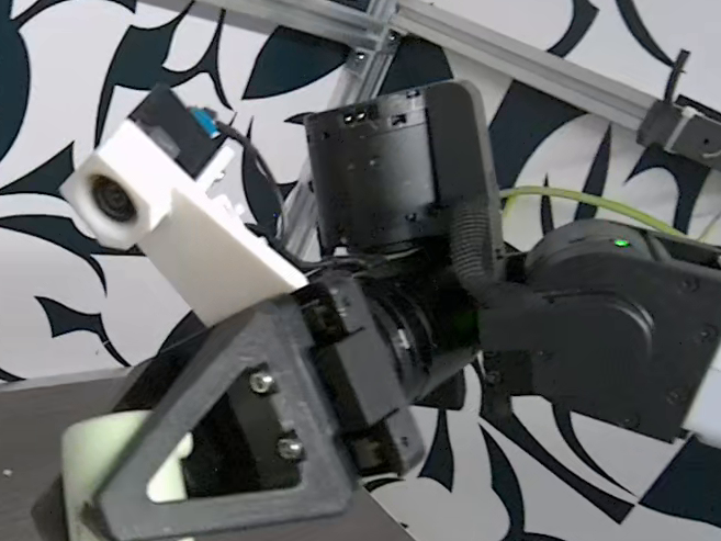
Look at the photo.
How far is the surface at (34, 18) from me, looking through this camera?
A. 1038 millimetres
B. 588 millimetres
B.
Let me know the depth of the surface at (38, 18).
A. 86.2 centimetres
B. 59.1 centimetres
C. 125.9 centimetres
B.
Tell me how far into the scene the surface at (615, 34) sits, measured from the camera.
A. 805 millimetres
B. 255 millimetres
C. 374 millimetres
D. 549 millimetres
A.
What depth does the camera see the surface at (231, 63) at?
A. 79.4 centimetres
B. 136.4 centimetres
A.
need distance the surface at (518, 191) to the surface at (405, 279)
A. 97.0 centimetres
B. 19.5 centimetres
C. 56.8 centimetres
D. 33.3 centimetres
C.
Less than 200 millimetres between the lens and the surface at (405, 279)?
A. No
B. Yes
A.
